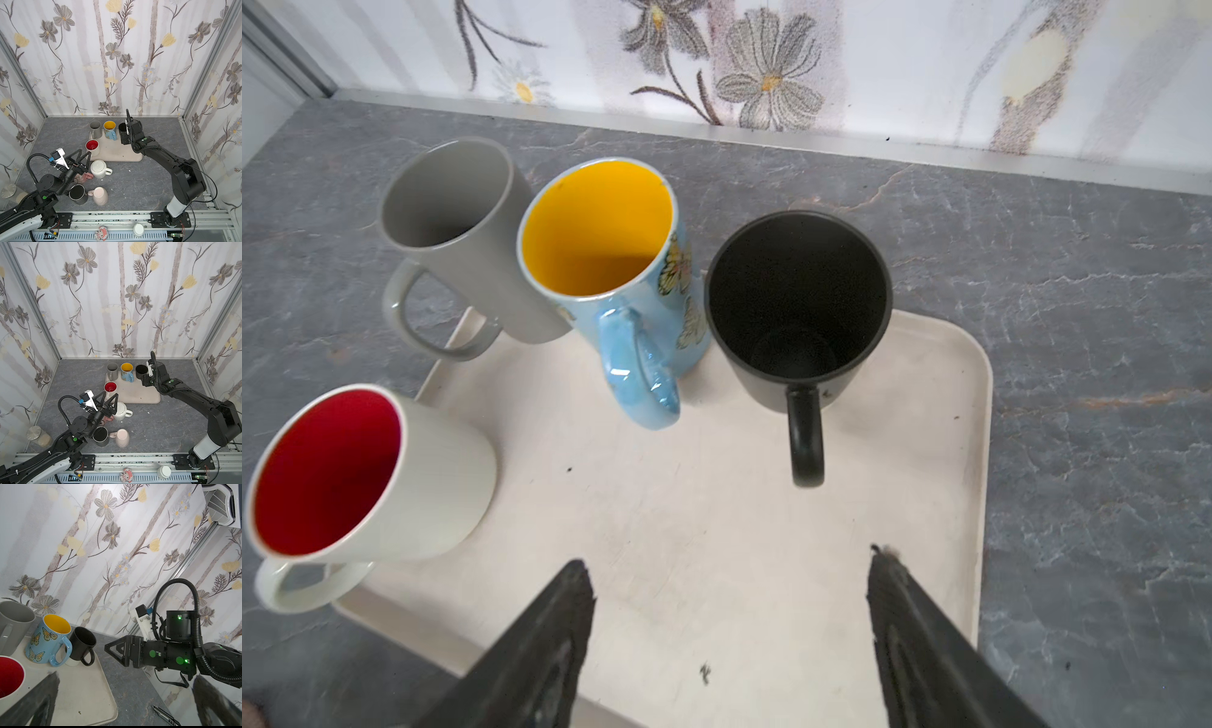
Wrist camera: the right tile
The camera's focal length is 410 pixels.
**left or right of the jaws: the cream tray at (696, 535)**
Left

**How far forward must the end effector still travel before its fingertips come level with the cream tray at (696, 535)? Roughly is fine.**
115 mm

